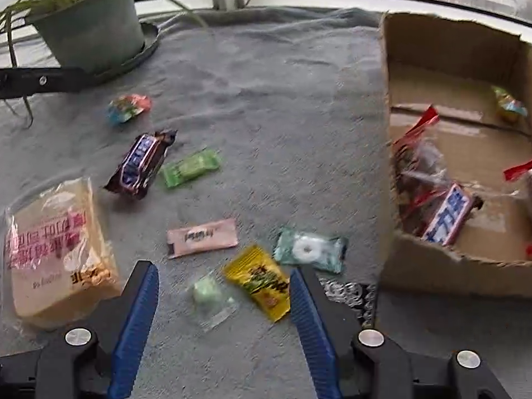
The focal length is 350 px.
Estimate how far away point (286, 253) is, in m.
0.22
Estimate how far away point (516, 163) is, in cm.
21.4
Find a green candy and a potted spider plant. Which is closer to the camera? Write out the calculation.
Green candy: at (201, 162), depth ≈ 28.4 cm
Potted spider plant: at (86, 18), depth ≈ 34.6 cm
Comparison: 28.4 < 34.6
Closer: green candy
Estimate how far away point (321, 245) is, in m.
0.22
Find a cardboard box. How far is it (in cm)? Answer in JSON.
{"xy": [447, 64], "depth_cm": 28.9}
